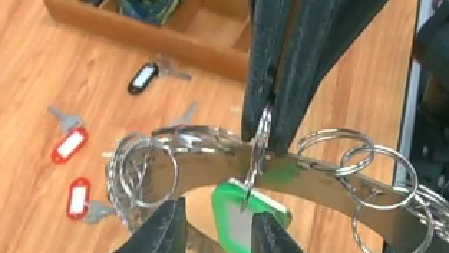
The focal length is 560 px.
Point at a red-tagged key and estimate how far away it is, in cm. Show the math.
Pixel: (79, 193)
Edges: (78, 178), (78, 219)
Apparent size = 219 - 178 = 41 px
Actual size: about 4.4 cm
Distance from the camera = focal length * actual size / apparent size = 560 * 4.4 / 41 = 60.1 cm
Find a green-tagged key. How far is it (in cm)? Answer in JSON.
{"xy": [231, 220], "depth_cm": 17.0}
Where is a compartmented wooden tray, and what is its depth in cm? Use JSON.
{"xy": [205, 28], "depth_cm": 68.8}
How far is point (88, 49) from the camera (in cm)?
69.5
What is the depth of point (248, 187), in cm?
16.0
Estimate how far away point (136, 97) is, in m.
0.651
